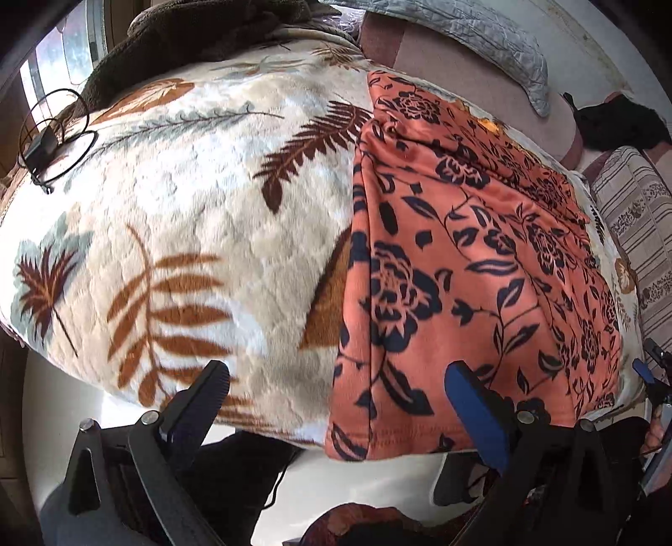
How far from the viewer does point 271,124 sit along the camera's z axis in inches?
8.13

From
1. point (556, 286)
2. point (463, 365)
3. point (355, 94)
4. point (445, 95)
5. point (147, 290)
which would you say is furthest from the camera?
point (445, 95)

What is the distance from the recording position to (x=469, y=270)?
0.586 feet

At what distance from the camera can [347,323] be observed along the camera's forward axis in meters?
0.144

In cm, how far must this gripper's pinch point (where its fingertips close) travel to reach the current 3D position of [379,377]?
3.0

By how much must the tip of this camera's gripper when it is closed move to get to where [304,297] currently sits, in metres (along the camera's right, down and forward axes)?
(-0.017, -0.030, 0.018)

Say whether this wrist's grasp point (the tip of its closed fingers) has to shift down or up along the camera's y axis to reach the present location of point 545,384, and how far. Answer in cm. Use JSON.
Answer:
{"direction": "down", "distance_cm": 4.7}

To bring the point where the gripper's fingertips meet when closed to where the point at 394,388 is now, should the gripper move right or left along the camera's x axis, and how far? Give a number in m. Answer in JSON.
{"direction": "right", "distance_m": 0.034}

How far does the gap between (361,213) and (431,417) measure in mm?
141

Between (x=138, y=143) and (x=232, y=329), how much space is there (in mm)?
221

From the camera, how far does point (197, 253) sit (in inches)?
5.60

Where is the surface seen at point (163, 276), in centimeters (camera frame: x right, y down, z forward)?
(-10.5, -0.8, 13.2)

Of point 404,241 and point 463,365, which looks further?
point 404,241

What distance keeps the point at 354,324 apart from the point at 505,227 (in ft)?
0.626

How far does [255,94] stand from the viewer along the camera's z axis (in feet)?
0.722

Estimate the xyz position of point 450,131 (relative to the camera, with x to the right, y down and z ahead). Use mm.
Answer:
(147, -202, 260)

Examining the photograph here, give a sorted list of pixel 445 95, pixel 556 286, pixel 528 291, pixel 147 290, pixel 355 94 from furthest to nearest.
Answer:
pixel 445 95 → pixel 355 94 → pixel 556 286 → pixel 528 291 → pixel 147 290

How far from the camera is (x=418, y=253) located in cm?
17.3

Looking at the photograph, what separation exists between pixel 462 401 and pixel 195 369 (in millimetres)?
135

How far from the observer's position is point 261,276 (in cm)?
14.7

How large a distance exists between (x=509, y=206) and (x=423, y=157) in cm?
11.8

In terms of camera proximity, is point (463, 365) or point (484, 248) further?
point (484, 248)

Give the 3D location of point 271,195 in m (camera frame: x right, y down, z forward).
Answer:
(-0.045, -0.066, 0.171)

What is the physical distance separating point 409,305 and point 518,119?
763 millimetres

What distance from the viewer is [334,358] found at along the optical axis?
0.144 m

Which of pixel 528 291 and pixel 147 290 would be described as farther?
pixel 528 291

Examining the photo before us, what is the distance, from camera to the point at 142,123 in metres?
0.185
